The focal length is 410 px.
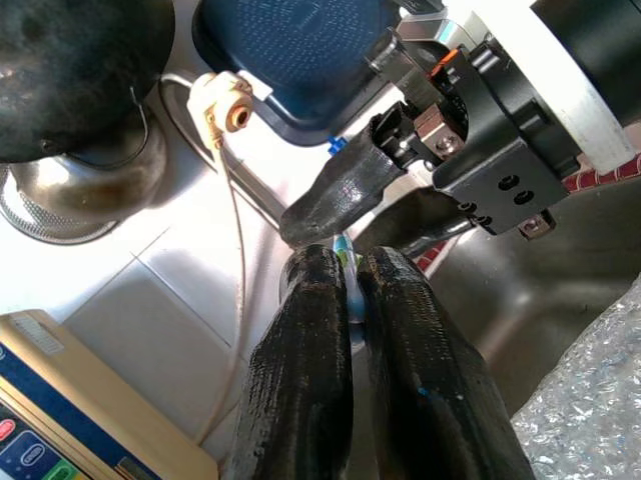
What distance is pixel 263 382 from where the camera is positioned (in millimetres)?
58

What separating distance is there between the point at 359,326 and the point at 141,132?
45.3 cm

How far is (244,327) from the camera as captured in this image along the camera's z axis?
1.803 feet

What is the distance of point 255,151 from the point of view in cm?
59.6

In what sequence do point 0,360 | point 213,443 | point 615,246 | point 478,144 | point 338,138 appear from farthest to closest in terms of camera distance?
point 338,138
point 213,443
point 615,246
point 0,360
point 478,144

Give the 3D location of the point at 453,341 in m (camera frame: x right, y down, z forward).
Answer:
(0.021, 0.016, 0.063)

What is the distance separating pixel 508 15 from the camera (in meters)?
0.092

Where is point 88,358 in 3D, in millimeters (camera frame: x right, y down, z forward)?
(-247, 126, 426)

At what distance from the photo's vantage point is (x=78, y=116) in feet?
1.306

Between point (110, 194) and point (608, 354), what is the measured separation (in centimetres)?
47.4

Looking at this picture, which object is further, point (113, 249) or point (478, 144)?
point (113, 249)

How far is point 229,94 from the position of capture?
0.384m

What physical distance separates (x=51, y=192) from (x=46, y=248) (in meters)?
0.119

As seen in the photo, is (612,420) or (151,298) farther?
(151,298)

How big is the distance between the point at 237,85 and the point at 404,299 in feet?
1.211

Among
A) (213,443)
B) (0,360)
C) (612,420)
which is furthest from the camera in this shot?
(213,443)

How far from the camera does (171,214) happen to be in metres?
0.558

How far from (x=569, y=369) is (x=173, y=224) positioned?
50.0 cm

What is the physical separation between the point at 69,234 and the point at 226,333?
23.8 cm

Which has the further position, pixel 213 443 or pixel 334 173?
pixel 213 443

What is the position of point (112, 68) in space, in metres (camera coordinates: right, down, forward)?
(-0.208, -0.171, 0.399)

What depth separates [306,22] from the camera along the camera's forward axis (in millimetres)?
555

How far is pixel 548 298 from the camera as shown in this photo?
502 millimetres
